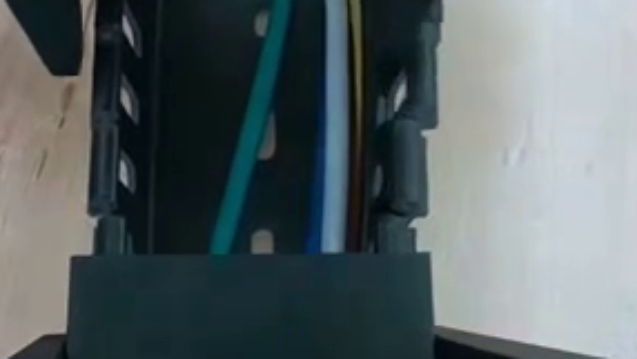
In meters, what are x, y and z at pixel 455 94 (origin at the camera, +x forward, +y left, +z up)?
(0.162, -0.027, 0.017)

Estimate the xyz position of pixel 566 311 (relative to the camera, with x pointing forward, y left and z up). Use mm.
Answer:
(151, -47, -26)

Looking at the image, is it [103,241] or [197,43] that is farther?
[197,43]

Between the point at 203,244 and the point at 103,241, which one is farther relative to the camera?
the point at 203,244

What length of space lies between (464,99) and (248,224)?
56 millimetres

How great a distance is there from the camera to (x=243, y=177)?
0.451 ft

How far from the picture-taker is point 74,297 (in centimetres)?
9.5

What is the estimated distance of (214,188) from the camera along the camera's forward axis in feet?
0.447

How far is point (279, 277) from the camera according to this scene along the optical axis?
0.098 m

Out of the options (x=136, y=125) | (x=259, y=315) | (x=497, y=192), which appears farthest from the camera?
(x=497, y=192)

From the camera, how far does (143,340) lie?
3.72 inches

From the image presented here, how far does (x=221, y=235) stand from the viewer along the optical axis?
13.6 centimetres

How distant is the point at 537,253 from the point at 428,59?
0.198 ft

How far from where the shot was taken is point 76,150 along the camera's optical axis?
15.3cm

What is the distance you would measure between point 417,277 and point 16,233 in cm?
9.1

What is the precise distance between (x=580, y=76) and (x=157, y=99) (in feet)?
0.290

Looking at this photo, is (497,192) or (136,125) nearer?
(136,125)

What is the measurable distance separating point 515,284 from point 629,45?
5.6 centimetres

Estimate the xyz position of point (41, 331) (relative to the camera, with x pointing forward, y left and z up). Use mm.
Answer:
(141, 57, -31)

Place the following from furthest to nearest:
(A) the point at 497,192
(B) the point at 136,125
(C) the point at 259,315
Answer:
(A) the point at 497,192 > (B) the point at 136,125 > (C) the point at 259,315

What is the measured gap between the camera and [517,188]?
157 mm

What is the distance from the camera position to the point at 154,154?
134 millimetres
